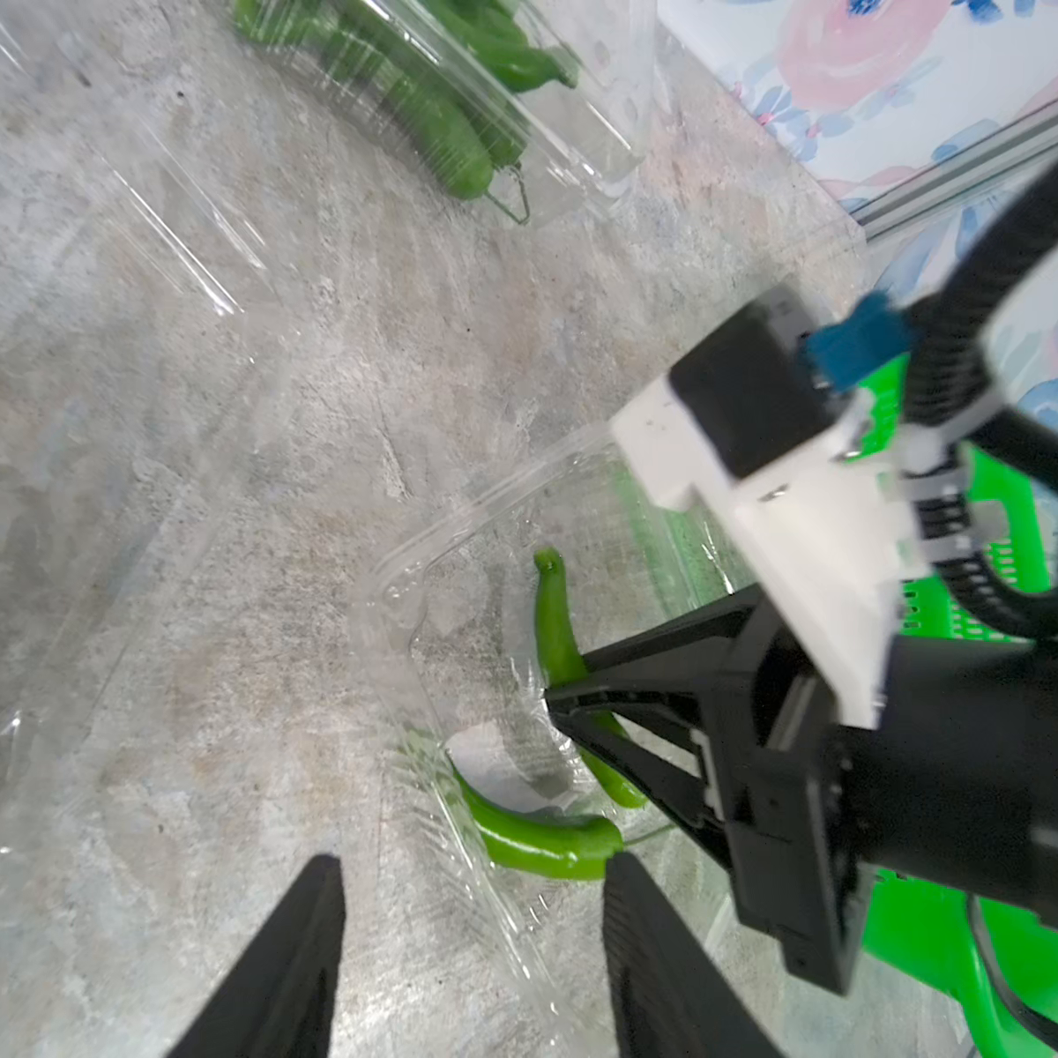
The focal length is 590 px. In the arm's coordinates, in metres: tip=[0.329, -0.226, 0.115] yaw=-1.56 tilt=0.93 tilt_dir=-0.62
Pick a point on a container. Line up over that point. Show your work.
Container: at (502, 90)
Going straight down, the gripper lands at: (261, 794)
Error right in the picture ≈ 0.044 m
Error up in the picture ≈ 0.214 m
Picture right, in the arm's axes = (cos(yaw), sin(yaw)) = (cos(-1.56), sin(-1.56)) = (0.011, -1.000)
Picture up, in the arm's axes = (-sin(yaw), cos(yaw)) = (1.000, 0.011)
Move = error right * picture right + error up * picture up = 0.044 * (0.011, -1.000) + 0.214 * (1.000, 0.011) = (0.214, -0.042) m
Target = tip + move = (0.329, -0.226) + (0.214, -0.042) = (0.543, -0.268) m
Distance to move = sqrt(0.214^2 + (-0.042)^2) = 0.218 m
Lined up already (within 0.02 m)? 0.218 >= 0.02, so no
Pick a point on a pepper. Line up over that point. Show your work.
Pepper: at (555, 641)
Going straight down, the gripper lands at: (261, 794)
Error right in the picture ≈ 0.103 m
Error up in the picture ≈ 0.044 m
Picture right, in the arm's axes = (cos(yaw), sin(yaw)) = (cos(-1.56), sin(-1.56)) = (0.011, -1.000)
Picture up, in the arm's axes = (-sin(yaw), cos(yaw)) = (1.000, 0.011)
Move = error right * picture right + error up * picture up = 0.103 * (0.011, -1.000) + 0.044 * (1.000, 0.011) = (0.045, -0.103) m
Target = tip + move = (0.329, -0.226) + (0.045, -0.103) = (0.374, -0.329) m
Distance to move = sqrt(0.045^2 + (-0.103)^2) = 0.112 m
Lined up already (within 0.02 m)? 0.112 >= 0.02, so no
